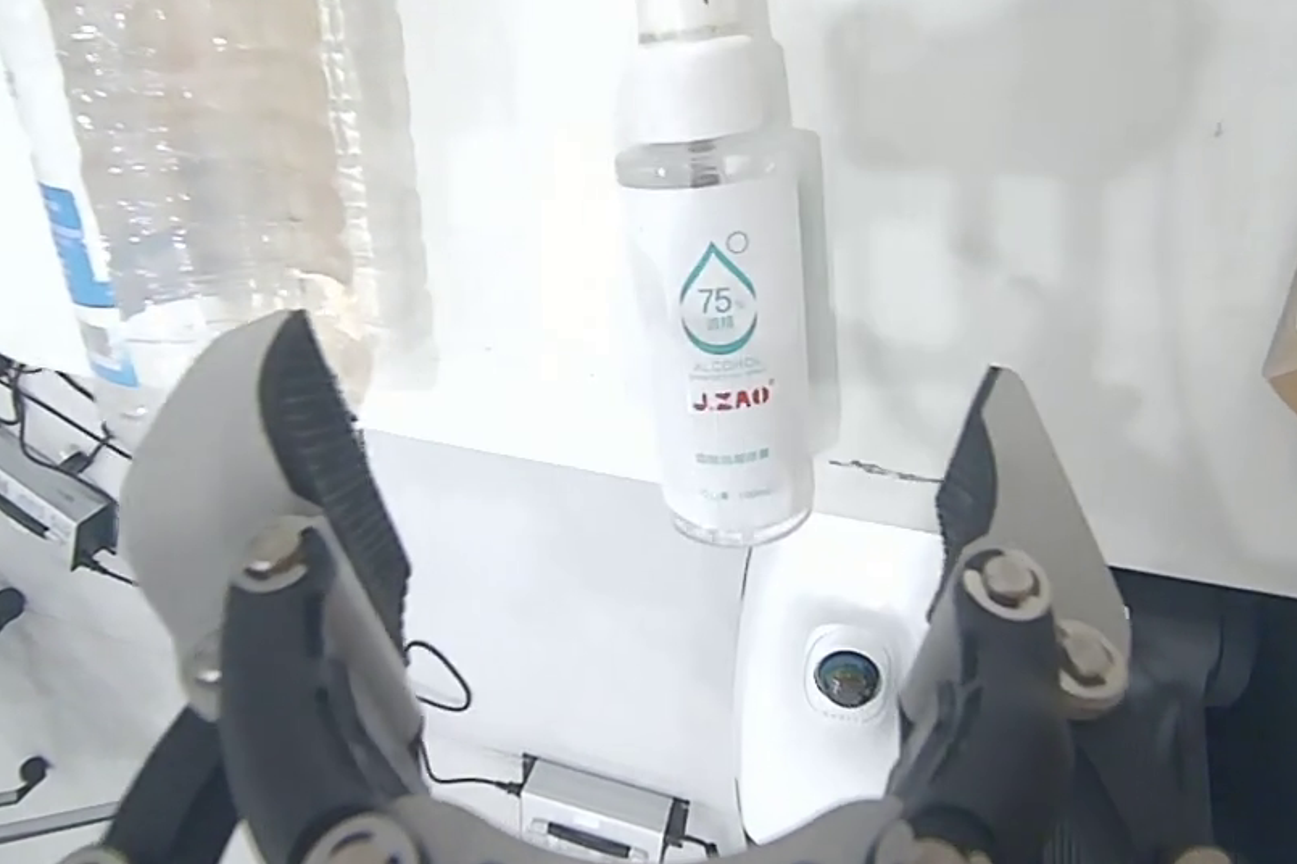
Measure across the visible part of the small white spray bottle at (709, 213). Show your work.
Actual size ≈ 3.5 cm
Endpoints: (625, 218), (800, 209)
Size in pixels = √((800 − 625)² + (218 − 209)²) = 175 px
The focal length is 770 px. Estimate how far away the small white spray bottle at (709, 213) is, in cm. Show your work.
Distance from the camera = focal length × actual size ÷ size in pixels = 770 × 3.5 ÷ 175 = 15.4 cm
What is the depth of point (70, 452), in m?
1.226
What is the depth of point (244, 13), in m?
0.170
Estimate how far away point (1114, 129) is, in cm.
16.2
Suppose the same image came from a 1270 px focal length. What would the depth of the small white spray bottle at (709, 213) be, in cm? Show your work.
Distance from the camera = focal length × actual size ÷ size in pixels = 1270 × 3.5 ÷ 175 = 25.4 cm
